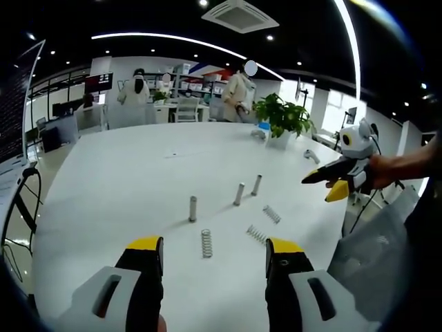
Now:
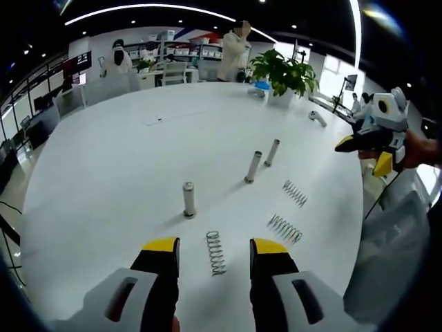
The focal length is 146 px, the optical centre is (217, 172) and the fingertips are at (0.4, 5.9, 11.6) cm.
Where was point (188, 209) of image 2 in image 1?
[191, 216]
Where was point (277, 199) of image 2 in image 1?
[256, 217]
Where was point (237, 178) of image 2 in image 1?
[228, 201]
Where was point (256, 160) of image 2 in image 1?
[241, 190]
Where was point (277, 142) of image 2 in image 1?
[259, 177]
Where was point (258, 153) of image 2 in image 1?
[242, 185]
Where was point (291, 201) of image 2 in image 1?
[268, 220]
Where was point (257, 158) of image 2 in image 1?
[242, 188]
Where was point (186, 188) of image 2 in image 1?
[192, 199]
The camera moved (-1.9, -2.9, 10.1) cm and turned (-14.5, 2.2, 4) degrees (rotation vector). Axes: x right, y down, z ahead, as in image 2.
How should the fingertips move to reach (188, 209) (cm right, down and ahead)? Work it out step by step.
Match in image 1: (191, 216)
Lens distortion: small
Corrected for the turn = (191, 216) rotated by (14.5, -2.2, -4) degrees = (188, 180)
Shift in y = 180 − 209 = -29 px
Pixels from centre = 180 − 172 = 8 px
Depth = (focal length × move down − pixels from centre × move ahead) / shift = (146 × (-2.9) − 8 × 10.1) / (-29) = (-423.4 − 80.8) / (-29) = -504.2 / (-29) = 17.4 cm
Right of the camera ≈ -3.6 cm
Down from the camera ≈ 4.6 cm
Offset = (right, down, depth) − fingertips = (-3.6, 4.6, 17.4) − (0.4, 5.9, 11.6) = (-4.0, -1.3, 5.8) cm
Between the fingers? no
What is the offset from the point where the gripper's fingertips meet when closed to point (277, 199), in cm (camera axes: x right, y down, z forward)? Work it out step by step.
Match in image 1: (256, 217)
Lens distortion: small
Corrected for the turn = (256, 217) rotated by (14.5, -2.2, -4) degrees = (250, 176)
Shift in x = 250 − 277 = -27 px
Pixels from centre = 250 − 217 = 33 px
Depth = (focal length × move right − pixels from centre × move ahead) / shift = (146 × (-1.9) − 33 × 10.1) / (-27) = (-277.4 − 333.3) / (-27) = -610.7 / (-27) = 22.6 cm
Right of the camera ≈ 10.0 cm
Down from the camera ≈ 4.5 cm
Offset = (right, down, depth) − fingertips = (10.0, 4.5, 22.6) − (0.4, 5.9, 11.6) = (9.6, -1.4, 11.0) cm
Between the fingers? no
